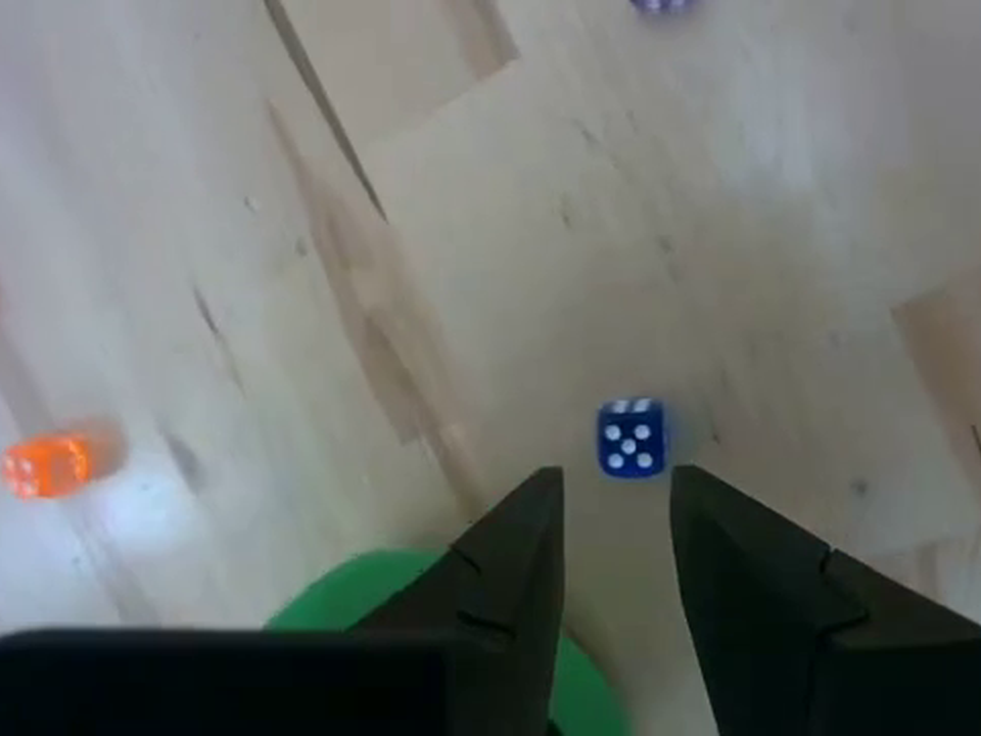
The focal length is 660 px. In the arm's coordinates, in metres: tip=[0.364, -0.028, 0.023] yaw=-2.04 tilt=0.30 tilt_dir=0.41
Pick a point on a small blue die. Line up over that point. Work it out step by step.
Small blue die: pixel (632, 420)
Spot straight below the gripper: (643, 441)
Gap right in the picture ~ -0.002 m
Gap up in the picture ~ 0.004 m
Picture right, in the arm's axes = (cos(yaw), sin(yaw)) = (cos(-2.04), sin(-2.04)) = (-0.452, -0.892)
Picture up, in the arm's axes = (-sin(yaw), cos(yaw)) = (0.892, -0.452)
Move = gap right * picture right + gap up * picture up = -0.002 * (-0.452, -0.892) + 0.004 * (0.892, -0.452) = (0.004, 0.000) m
Goal = tip + move = (0.364, -0.028) + (0.004, 0.000) = (0.368, -0.028) m
Length of the move = sqrt(0.004**2 + 0.000**2) = 0.004 m
Lined up already (within 0.02 m)? 0.004 < 0.02, so yes
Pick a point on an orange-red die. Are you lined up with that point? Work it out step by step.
Orange-red die: pixel (48, 463)
Spot straight below the gripper: (643, 441)
Gap right in the picture ~ -0.158 m
Gap up in the picture ~ -0.015 m
Picture right, in the arm's axes = (cos(yaw), sin(yaw)) = (cos(-2.04), sin(-2.04)) = (-0.452, -0.892)
Picture up, in the arm's axes = (-sin(yaw), cos(yaw)) = (0.892, -0.452)
Move = gap right * picture right + gap up * picture up = -0.158 * (-0.452, -0.892) + (-0.015) * (0.892, -0.452) = (0.058, 0.148) m
Goal = tip + move = (0.364, -0.028) + (0.058, 0.148) = (0.422, 0.120) m
Length of the move = sqrt(0.058**2 + 0.148**2) = 0.159 m
Lined up (within 0.02 m)? 0.159 >= 0.02, so no
